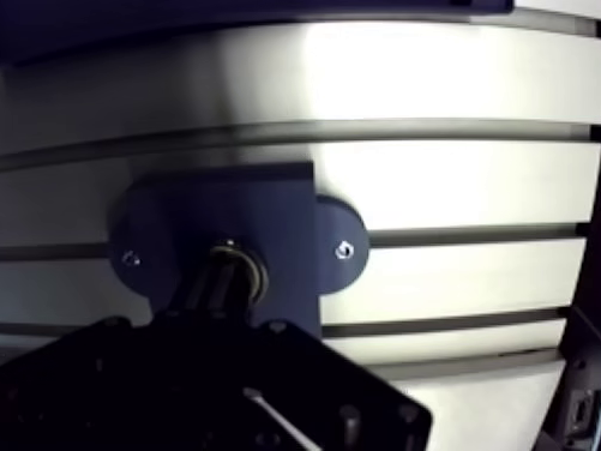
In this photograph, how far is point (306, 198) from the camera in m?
0.172

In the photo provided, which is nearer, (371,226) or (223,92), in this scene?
(223,92)

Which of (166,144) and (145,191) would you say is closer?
(145,191)

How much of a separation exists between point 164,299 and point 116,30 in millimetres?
111

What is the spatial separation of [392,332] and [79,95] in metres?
0.189

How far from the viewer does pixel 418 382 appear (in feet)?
0.750

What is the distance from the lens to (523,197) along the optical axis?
7.70 inches

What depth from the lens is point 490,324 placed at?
8.92 inches

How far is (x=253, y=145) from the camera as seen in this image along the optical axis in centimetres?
19.0

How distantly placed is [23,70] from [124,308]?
0.424ft

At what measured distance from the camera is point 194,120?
0.184 metres

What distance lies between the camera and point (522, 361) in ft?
0.746

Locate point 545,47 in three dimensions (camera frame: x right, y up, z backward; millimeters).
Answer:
(105, 78, -168)

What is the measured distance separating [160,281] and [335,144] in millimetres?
93

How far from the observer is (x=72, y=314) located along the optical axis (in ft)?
0.742

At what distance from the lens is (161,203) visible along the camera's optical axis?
17.4 cm

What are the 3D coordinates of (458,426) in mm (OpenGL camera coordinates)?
(93, -118, -241)

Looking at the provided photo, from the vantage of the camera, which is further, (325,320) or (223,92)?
(325,320)

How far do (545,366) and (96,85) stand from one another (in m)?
0.268

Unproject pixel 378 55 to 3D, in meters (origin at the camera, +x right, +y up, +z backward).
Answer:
(0.031, 0.068, -0.173)

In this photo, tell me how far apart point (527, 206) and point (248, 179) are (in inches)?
5.04
